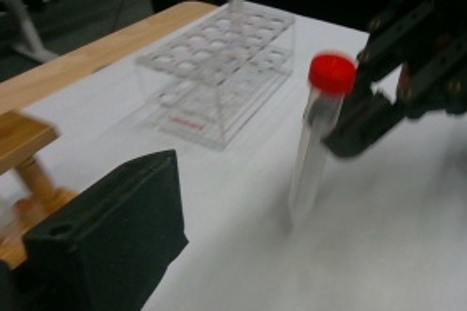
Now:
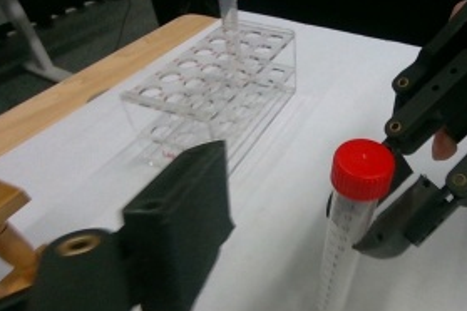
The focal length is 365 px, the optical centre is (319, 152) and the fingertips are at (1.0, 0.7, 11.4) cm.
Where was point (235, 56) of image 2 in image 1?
[239, 34]
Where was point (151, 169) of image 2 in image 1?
[156, 133]
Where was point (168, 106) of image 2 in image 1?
[179, 70]
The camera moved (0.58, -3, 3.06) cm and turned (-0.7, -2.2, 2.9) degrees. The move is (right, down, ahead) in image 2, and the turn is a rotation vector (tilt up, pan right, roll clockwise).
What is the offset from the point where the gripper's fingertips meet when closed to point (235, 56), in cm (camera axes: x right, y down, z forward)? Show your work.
In image 1: (239, 34)
Lens distortion: small
Without the rotation = (239, 34) rotated by (0.7, 2.2, -2.9) degrees = (247, 34)
Parallax in y = 34 - 56 = -22 px
Pixels from centre = 34 - 152 = -118 px
Depth = (focal length * move down - pixels from centre * move ahead) / parallax = (365 * (-3) - (-118) * 3.06) / (-22) = (-1095 - (-361.08)) / (-22) = -733.92 / (-22) = 33.4 cm
Right of the camera ≈ -7.8 cm
Down from the camera ≈ -8.9 cm
From the fingertips = (right, down, depth) - fingertips = (-7.8, -8.9, 33.4) - (1.0, 0.7, 11.4) = (-8.8, -9.6, 22.0) cm
Is that point where the fingertips would close? no
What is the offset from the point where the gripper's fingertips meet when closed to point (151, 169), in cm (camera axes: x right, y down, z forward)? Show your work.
In image 1: (156, 133)
Lens distortion: small
Without the rotation = (156, 133) rotated by (0.7, 2.2, -2.9) degrees = (172, 137)
Parallax in y = 137 - 169 = -32 px
Pixels from centre = 137 - 152 = -15 px
Depth = (focal length * move down - pixels from centre * move ahead) / parallax = (365 * (-3) - (-15) * 3.06) / (-32) = (-1095 - (-45.9)) / (-32) = -1049.1 / (-32) = 32.8 cm
Right of the camera = (x - centre x) * depth / focal length = (151 - 319) * 32.8 / 365 = -15.1 cm
Down from the camera = (y - centre y) * depth / focal length = (169 - 152) * 32.8 / 365 = 1.5 cm
From the fingertips = (right, down, depth) - fingertips = (-15.1, 1.5, 32.8) - (1.0, 0.7, 11.4) = (-16.1, 0.8, 21.4) cm
Is that point where the fingertips would close? no
